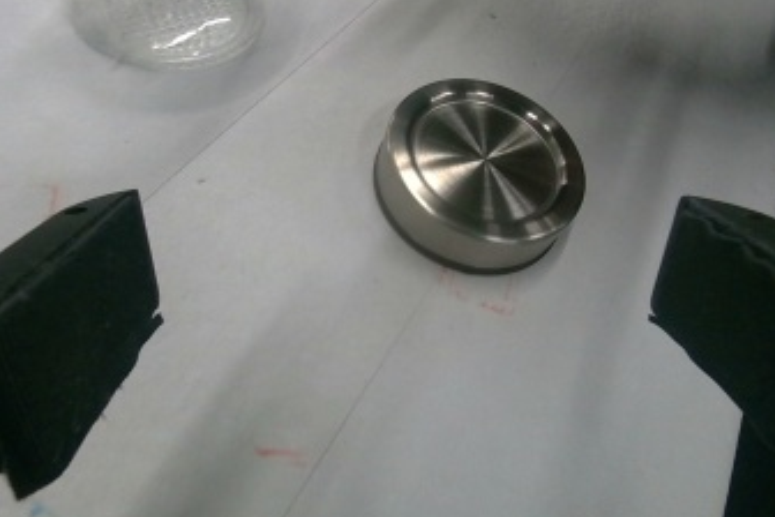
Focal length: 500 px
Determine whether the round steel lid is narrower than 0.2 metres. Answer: Yep
